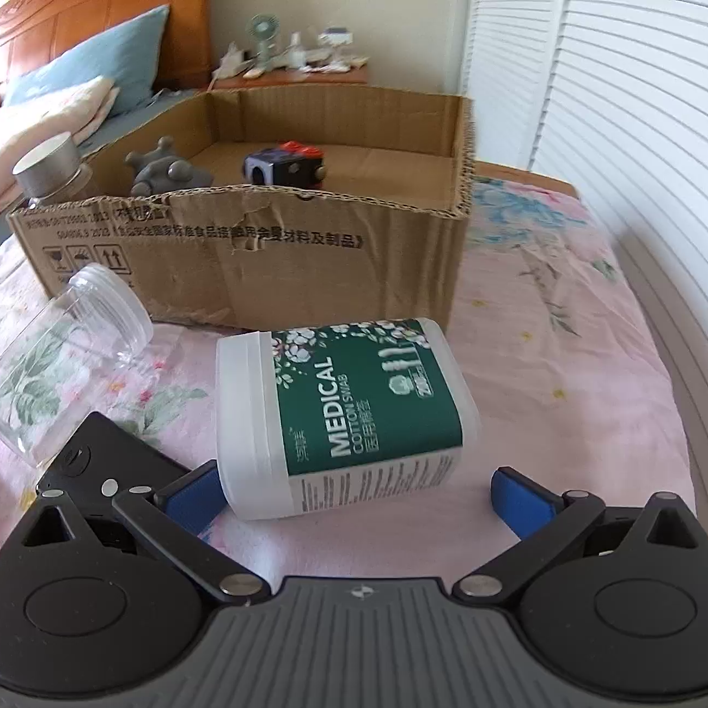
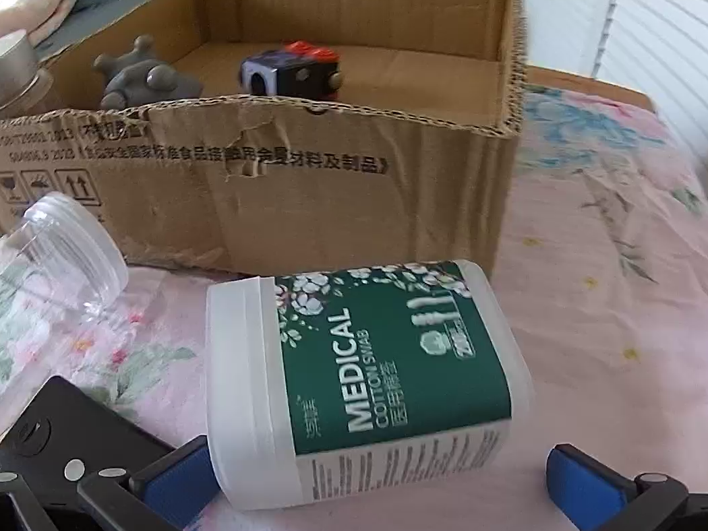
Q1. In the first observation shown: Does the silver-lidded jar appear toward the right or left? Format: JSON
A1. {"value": "left"}

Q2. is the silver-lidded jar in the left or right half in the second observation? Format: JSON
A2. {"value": "left"}

